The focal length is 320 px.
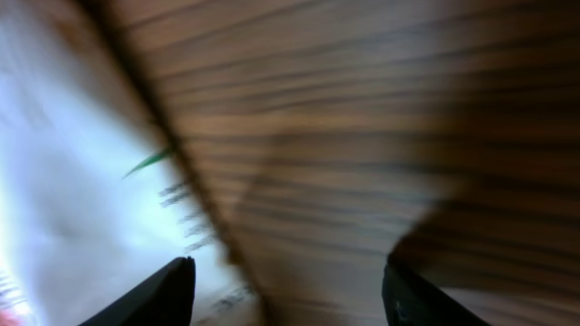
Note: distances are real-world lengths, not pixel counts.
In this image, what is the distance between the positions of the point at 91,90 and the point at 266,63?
0.060 m

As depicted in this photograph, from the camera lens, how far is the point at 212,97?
9.5 cm

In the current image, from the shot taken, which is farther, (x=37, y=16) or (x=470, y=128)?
(x=37, y=16)

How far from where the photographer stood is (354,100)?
7.7 centimetres

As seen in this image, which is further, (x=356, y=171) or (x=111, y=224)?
(x=111, y=224)

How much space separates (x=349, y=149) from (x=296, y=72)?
0.024 m

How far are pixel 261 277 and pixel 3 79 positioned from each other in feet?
0.380

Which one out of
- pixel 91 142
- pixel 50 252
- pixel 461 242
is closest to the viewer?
pixel 461 242

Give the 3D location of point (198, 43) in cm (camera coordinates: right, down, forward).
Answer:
(-2.6, -3.4, 8.9)

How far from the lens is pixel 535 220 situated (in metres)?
0.071

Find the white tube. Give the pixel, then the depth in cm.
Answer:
(48, 181), 12.3 cm

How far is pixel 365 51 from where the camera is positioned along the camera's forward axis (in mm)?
71

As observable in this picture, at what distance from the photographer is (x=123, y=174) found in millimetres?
111

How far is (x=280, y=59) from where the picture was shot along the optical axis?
8.0 centimetres

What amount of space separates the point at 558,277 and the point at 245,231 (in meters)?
0.092

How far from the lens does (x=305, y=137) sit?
88mm

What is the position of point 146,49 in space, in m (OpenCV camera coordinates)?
(-0.045, -0.035, 0.098)

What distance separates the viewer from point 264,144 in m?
0.095
